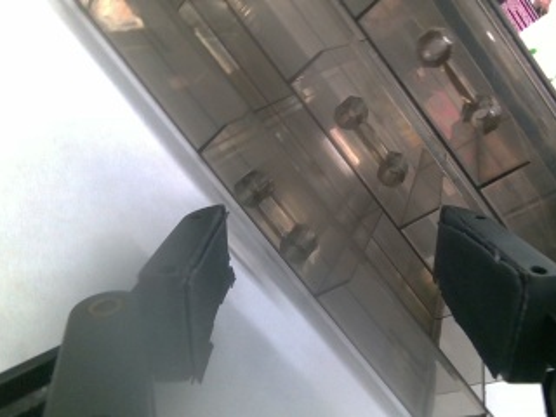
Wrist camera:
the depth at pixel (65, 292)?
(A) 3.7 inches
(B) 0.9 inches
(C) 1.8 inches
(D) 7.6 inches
A
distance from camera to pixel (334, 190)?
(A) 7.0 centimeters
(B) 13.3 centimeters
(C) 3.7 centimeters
B
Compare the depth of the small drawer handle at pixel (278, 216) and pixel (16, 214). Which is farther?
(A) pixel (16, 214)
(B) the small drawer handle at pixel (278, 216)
B
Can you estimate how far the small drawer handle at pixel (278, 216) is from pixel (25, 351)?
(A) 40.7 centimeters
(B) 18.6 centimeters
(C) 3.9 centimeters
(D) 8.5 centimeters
D
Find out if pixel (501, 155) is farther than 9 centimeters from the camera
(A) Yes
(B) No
A
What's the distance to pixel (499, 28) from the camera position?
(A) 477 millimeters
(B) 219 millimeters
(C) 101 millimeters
C
